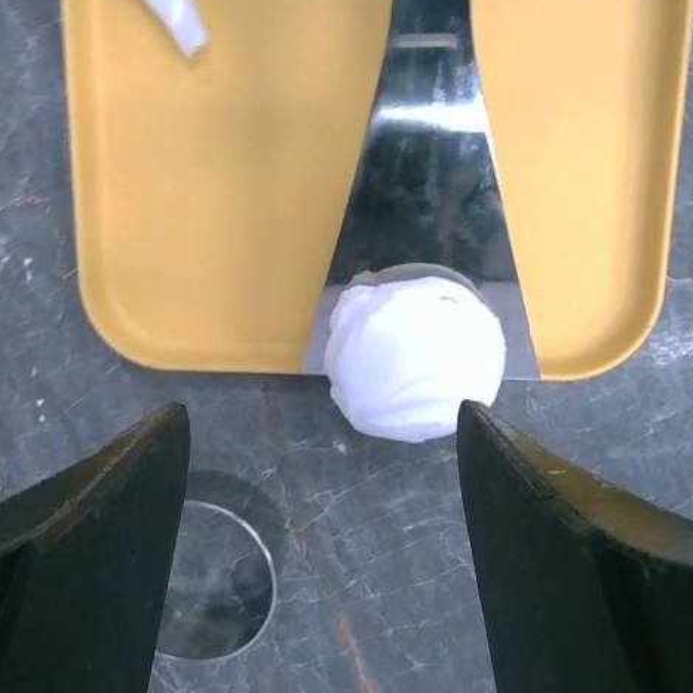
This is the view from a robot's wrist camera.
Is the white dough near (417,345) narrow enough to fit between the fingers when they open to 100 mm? yes
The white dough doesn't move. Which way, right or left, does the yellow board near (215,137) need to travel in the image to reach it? right
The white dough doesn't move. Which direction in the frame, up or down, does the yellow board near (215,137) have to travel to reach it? down
